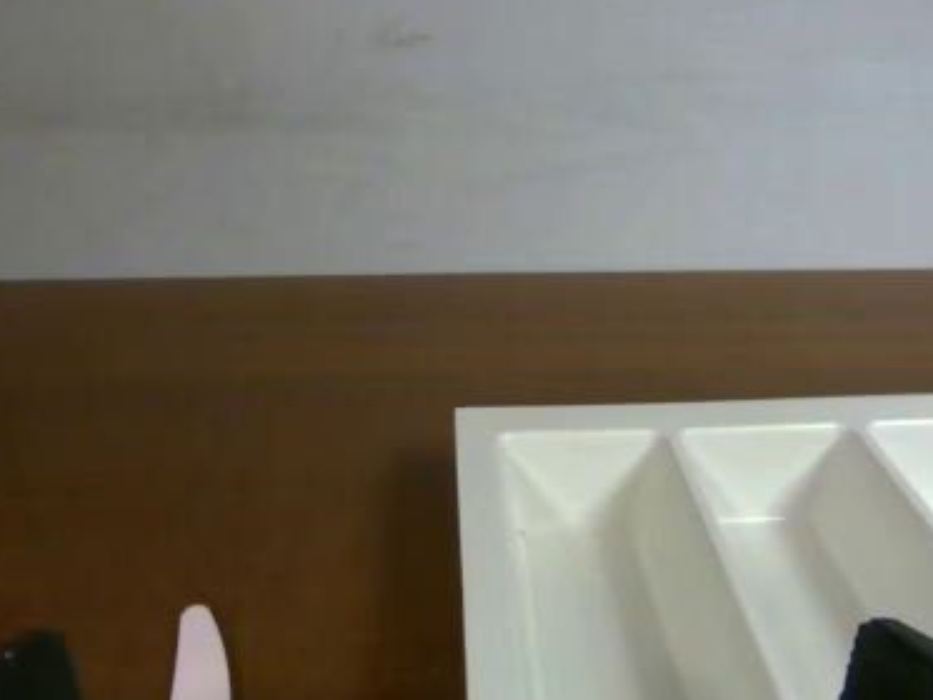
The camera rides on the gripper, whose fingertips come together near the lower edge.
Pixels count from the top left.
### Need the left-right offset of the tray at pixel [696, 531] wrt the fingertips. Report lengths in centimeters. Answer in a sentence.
The sideways correction needed to align the end effector with the tray at pixel [696, 531] is 8.7cm right.

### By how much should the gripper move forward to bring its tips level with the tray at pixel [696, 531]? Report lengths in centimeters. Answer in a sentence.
The fingertips would draw even with the tray at pixel [696, 531] after a forward move of 18.3cm.

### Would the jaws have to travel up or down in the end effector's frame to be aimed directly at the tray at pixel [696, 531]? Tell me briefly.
Shift down.

